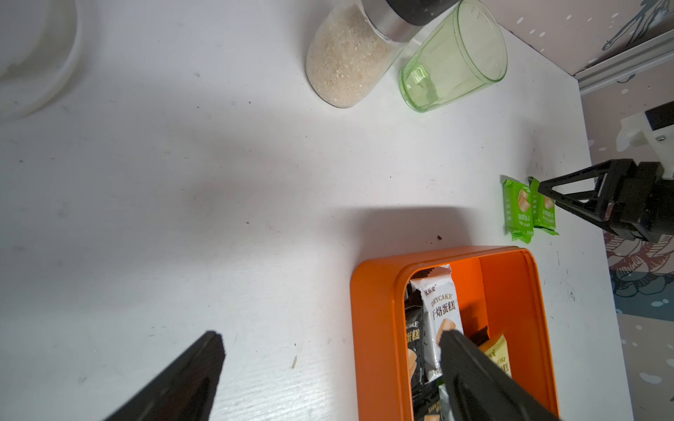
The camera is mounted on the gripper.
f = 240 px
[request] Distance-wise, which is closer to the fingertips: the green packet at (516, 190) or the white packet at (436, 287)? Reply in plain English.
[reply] Among the green packet at (516, 190) and the white packet at (436, 287), the end effector's fingertips are closer to the white packet.
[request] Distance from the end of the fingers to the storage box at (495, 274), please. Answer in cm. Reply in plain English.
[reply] The distance from the fingertips to the storage box at (495, 274) is 25.6 cm.
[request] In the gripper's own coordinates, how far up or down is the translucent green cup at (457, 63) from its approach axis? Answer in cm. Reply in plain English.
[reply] For the arm to point straight at the translucent green cup at (457, 63), its up/down shift in the end effector's frame is 9.9 cm up.
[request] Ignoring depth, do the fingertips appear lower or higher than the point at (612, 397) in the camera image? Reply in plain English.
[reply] The fingertips are higher in the camera image.
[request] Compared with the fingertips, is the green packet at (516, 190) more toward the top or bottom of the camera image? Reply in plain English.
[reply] The green packet at (516, 190) is nearer the top of the camera image than the fingertips.
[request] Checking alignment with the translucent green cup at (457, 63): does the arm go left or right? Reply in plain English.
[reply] To reach the translucent green cup at (457, 63), the hand has to go right.
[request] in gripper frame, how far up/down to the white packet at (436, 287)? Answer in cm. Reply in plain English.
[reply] The gripper's vertical error to the white packet at (436, 287), expressed in its own frame, is 6.1 cm down.
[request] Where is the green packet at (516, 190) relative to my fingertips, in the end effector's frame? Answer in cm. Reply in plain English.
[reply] In the gripper's own frame, the offset from the fingertips to the green packet at (516, 190) is 25.2 cm right, 4.1 cm down and 23.7 cm forward.
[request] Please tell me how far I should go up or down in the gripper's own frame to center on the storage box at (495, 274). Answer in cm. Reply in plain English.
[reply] For the arm to point straight at the storage box at (495, 274), its up/down shift in the gripper's frame is 9.9 cm down.
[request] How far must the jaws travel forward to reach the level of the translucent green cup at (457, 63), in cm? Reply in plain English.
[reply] Depth-wise, along the approach, the translucent green cup at (457, 63) lies in front of the fingers by 16.8 cm.
